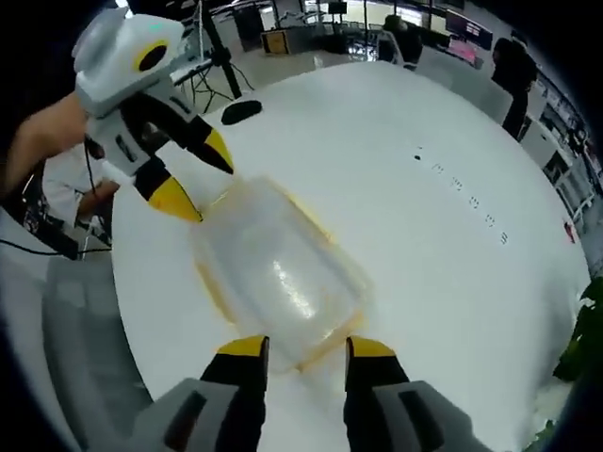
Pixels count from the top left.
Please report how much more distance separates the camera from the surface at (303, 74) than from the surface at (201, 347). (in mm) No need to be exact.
291
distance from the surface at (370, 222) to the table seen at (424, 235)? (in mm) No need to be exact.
76
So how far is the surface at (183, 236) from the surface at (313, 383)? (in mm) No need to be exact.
270
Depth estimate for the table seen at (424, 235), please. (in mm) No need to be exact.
225
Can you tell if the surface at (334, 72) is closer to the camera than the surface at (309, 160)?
No.
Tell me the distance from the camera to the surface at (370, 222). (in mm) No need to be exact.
241
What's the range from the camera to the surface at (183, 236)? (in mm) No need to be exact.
267
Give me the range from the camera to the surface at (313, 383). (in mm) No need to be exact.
172
